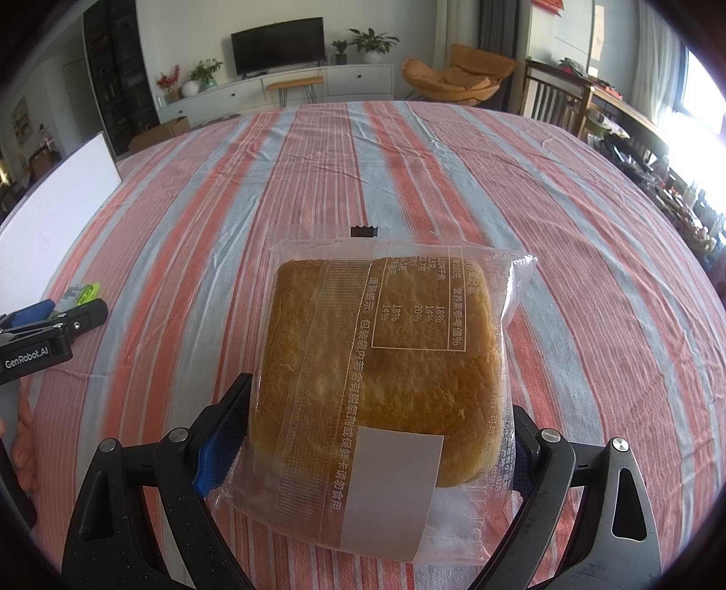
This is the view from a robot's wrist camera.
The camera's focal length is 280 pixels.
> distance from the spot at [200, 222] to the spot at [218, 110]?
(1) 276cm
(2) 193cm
1
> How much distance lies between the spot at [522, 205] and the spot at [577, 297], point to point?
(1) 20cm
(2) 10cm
2
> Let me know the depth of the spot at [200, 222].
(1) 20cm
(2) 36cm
1
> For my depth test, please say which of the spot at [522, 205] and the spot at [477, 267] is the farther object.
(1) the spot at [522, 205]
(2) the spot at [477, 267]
1
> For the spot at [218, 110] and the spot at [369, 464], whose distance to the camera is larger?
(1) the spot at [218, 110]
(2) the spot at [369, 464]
1
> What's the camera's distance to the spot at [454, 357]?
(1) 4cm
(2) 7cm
2
